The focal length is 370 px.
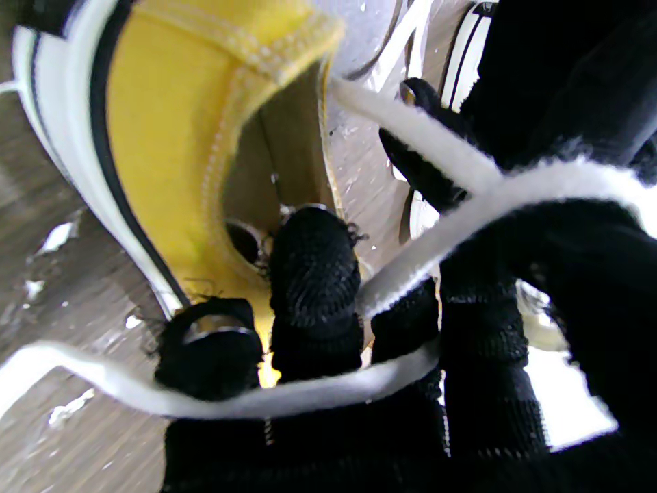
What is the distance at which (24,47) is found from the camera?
90mm

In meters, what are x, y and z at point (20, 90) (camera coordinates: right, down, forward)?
(-0.074, -0.037, 0.096)

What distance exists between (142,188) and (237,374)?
4.8cm

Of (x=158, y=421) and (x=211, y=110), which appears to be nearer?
(x=211, y=110)

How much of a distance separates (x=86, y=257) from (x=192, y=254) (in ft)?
0.171

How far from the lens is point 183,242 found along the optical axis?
0.099 m

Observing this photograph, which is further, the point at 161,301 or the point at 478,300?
the point at 161,301

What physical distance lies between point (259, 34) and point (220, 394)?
74 mm

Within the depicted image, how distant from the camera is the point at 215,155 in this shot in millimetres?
81

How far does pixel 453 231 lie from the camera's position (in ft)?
0.289

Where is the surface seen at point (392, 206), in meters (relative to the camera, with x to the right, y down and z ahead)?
(0.062, -0.038, 0.356)

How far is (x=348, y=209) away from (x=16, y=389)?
0.199m

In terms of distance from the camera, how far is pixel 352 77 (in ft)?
0.674

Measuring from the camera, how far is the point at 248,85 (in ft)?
0.234

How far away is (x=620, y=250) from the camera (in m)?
0.056

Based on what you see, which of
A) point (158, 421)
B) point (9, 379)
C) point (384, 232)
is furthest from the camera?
point (384, 232)

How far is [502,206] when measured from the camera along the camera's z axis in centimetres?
7.9
